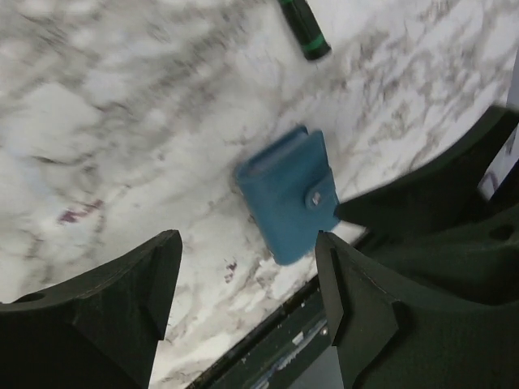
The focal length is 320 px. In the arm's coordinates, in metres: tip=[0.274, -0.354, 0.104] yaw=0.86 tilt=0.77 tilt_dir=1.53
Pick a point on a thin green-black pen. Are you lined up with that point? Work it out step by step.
Thin green-black pen: pixel (298, 12)
Where the gripper would land if lowered vertically: (173, 184)
Offset right in the picture ≈ 0.089 m
Offset up in the picture ≈ 0.104 m
Picture right, in the arm's axes = (cos(yaw), sin(yaw)) = (cos(0.86), sin(0.86)) = (0.652, 0.758)
Picture up, in the arm's axes = (-sin(yaw), cos(yaw)) = (-0.758, 0.652)
Move = offset right × picture right + offset up × picture up = 0.089 × (0.652, 0.758) + 0.104 × (-0.758, 0.652) = (-0.021, 0.135) m
New position = tip + move = (0.274, -0.354) + (-0.021, 0.135) = (0.253, -0.219) m
Distance to move = √((-0.021)² + 0.135²) = 0.137 m
Lined up (within 0.02 m)? 0.137 ≥ 0.02, so no
